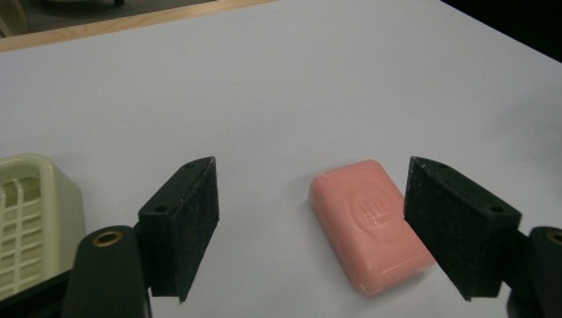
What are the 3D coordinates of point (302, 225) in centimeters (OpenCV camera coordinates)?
(1.5, 4.5, 19.4)

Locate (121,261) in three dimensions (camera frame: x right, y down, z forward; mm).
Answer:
(-32, 21, 58)

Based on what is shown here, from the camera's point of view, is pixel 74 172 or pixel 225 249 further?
pixel 74 172

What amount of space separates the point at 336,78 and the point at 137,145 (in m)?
0.200

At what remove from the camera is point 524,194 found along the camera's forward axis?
227 mm

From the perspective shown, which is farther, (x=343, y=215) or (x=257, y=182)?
(x=257, y=182)

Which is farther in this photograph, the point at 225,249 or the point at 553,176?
the point at 553,176

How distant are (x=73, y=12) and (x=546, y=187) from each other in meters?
2.085

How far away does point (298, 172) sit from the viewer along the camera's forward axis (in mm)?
222

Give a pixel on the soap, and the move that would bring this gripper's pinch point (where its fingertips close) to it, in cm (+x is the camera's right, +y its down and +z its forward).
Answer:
(371, 221), offset (4.4, 2.9, 5.5)

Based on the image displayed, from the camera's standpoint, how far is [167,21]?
367 millimetres

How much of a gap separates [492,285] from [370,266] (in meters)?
0.090

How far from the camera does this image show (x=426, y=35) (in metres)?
0.378

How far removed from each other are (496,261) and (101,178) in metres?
0.227

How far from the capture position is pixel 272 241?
186 mm

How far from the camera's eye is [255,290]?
0.548 feet

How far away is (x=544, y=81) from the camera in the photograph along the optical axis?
32.9 centimetres

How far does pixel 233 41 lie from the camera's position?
32.9 cm
